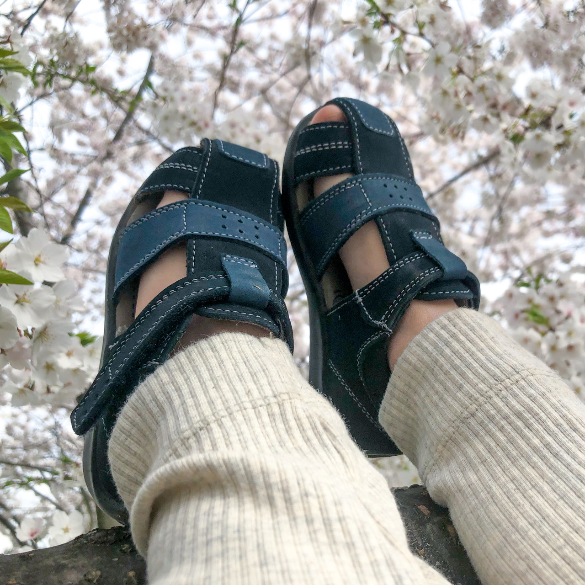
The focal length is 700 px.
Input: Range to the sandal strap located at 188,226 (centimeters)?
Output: 26.0 cm
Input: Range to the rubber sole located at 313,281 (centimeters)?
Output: 29.3 cm
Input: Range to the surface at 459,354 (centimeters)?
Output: 22.1 cm
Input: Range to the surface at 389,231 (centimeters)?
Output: 27.6 cm
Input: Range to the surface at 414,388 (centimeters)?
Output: 23.0 cm
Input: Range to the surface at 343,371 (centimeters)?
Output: 27.3 cm
